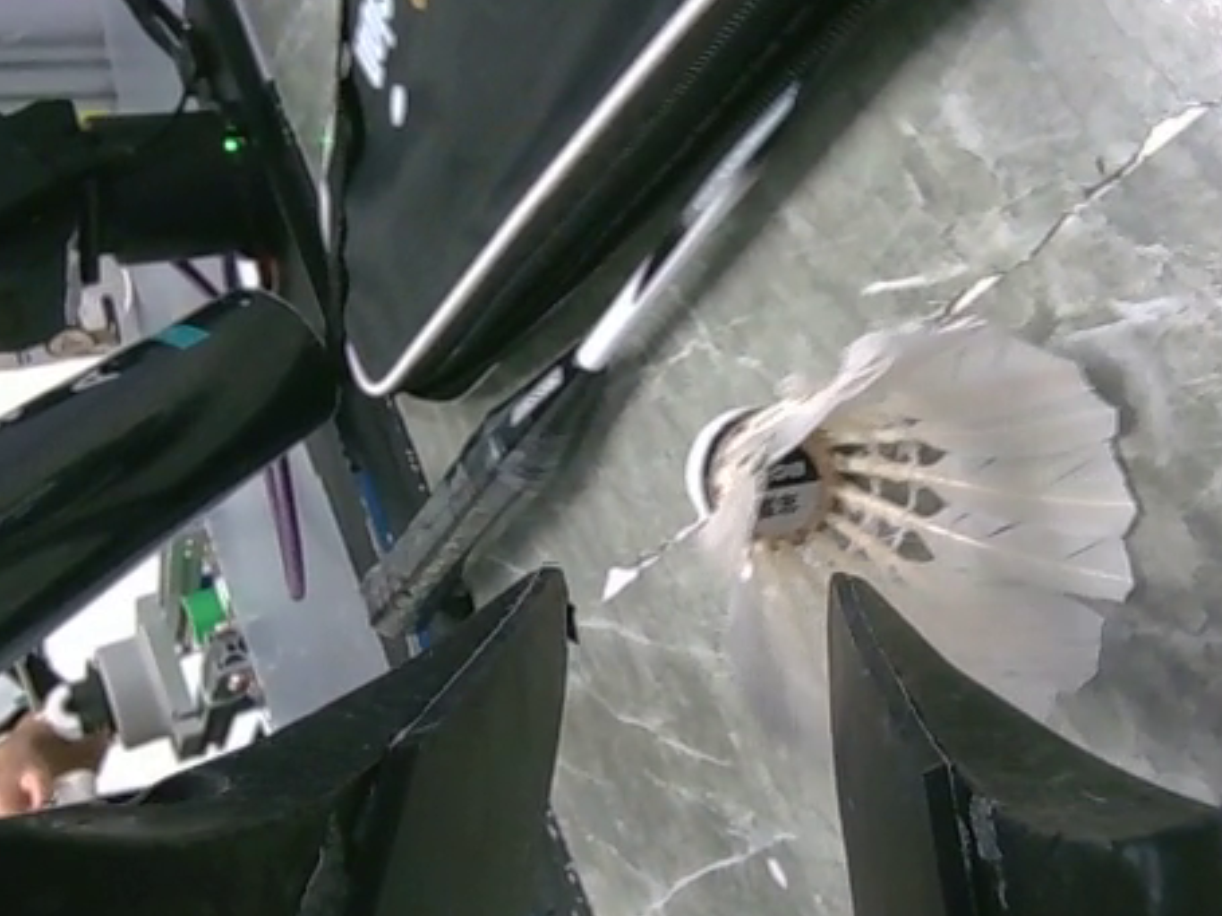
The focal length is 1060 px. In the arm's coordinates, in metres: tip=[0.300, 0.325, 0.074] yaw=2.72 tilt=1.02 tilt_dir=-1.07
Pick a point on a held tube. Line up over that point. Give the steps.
Held tube: pixel (92, 476)
Going straight down, the gripper lands at: (954, 514)
Error right in the picture ≈ -0.291 m
Error up in the picture ≈ -0.054 m, after correcting for the viewing angle (in raw pixels, the point is above the landing spot)
Picture right, in the arm's axes = (cos(yaw), sin(yaw)) = (cos(2.72), sin(2.72)) = (-0.912, 0.409)
Picture up, in the arm's axes = (-sin(yaw), cos(yaw)) = (-0.409, -0.912)
Move = error right · picture right + error up · picture up = -0.291 · (-0.912, 0.409) + (-0.054) · (-0.409, -0.912) = (0.287, -0.070) m
Target = tip + move = (0.300, 0.325) + (0.287, -0.070) = (0.587, 0.255) m
Length of the move = √(0.287² + (-0.070)²) = 0.295 m
Lined up already (within 0.02 m)? 0.295 ≥ 0.02, so no
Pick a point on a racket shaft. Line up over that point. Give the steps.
Racket shaft: pixel (629, 310)
Going straight down, the gripper lands at: (954, 514)
Error right in the picture ≈ -0.086 m
Error up in the picture ≈ 0.023 m
Picture right, in the arm's axes = (cos(yaw), sin(yaw)) = (cos(2.72), sin(2.72)) = (-0.912, 0.409)
Picture up, in the arm's axes = (-sin(yaw), cos(yaw)) = (-0.409, -0.912)
Move = error right · picture right + error up · picture up = -0.086 · (-0.912, 0.409) + 0.023 · (-0.409, -0.912) = (0.069, -0.056) m
Target = tip + move = (0.300, 0.325) + (0.069, -0.056) = (0.369, 0.269) m
Length of the move = √(0.069² + (-0.056)²) = 0.089 m
Lined up already (within 0.02 m)? 0.089 ≥ 0.02, so no
